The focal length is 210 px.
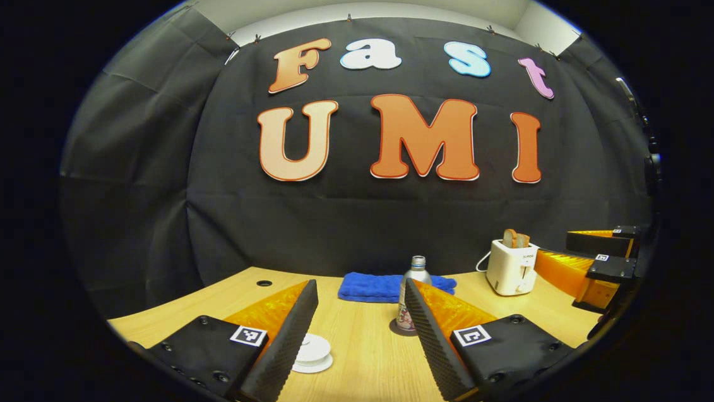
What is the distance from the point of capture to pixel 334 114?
0.64 m

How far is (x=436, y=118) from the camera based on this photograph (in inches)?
23.12

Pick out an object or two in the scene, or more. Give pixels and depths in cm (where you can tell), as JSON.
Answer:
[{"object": "silver water bottle", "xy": [418, 274]}, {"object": "blue towel", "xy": [375, 286], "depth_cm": 58.1}, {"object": "dark round coaster", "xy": [395, 328], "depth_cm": 37.0}, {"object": "white teacup", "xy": [314, 353]}, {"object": "white toaster", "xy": [511, 266], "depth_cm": 41.4}]

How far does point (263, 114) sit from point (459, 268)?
3.306 ft

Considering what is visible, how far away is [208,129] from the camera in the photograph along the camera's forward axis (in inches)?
25.56

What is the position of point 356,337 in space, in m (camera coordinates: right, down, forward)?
(-0.002, 0.333, 0.342)

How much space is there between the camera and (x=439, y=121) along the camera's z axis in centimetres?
58.6

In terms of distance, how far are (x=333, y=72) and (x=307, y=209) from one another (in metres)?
0.61

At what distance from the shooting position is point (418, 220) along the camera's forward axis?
0.64 meters

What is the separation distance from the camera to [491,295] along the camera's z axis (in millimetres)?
451

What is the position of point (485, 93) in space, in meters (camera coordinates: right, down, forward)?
(0.494, -0.465, 0.550)

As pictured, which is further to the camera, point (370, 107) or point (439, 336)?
point (370, 107)

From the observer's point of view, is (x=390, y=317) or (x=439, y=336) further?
(x=390, y=317)

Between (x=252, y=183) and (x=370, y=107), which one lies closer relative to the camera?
(x=370, y=107)

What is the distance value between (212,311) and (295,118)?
29.78 inches

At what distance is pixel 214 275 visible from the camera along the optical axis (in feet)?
2.21

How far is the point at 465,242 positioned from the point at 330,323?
0.53 metres

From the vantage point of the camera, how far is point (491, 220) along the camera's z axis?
59.5cm
